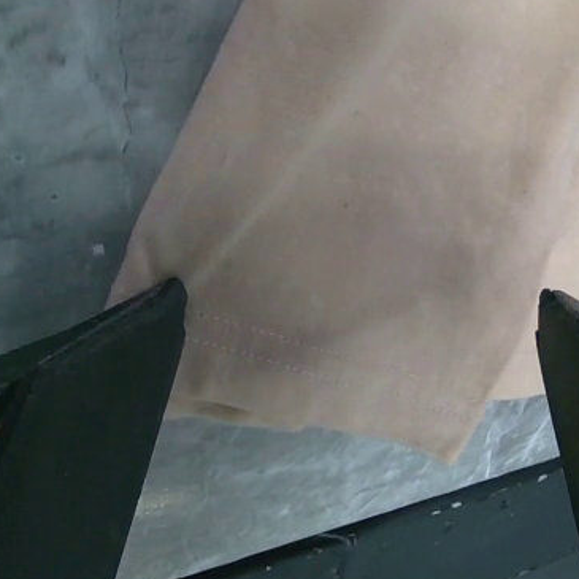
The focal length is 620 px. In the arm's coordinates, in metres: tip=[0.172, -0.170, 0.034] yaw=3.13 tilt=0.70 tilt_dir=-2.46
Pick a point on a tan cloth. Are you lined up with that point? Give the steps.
Tan cloth: pixel (513, 70)
Going straight down, the gripper lands at: (311, 258)
Gap right in the picture ≈ 0.064 m
Gap up in the picture ≈ 0.044 m
Picture right, in the arm's axes = (cos(yaw), sin(yaw)) = (cos(3.13), sin(3.13)) = (-1.000, 0.012)
Picture up, in the arm's axes = (-sin(yaw), cos(yaw)) = (-0.012, -1.000)
Move = gap right × picture right + gap up × picture up = 0.064 × (-1.000, 0.012) + 0.044 × (-0.012, -1.000) = (-0.065, -0.043) m
Target = tip + move = (0.172, -0.170) + (-0.065, -0.043) = (0.107, -0.213) m
Length of the move = √((-0.065)² + (-0.043)²) = 0.078 m
Lined up (within 0.02 m)? 0.078 ≥ 0.02, so no
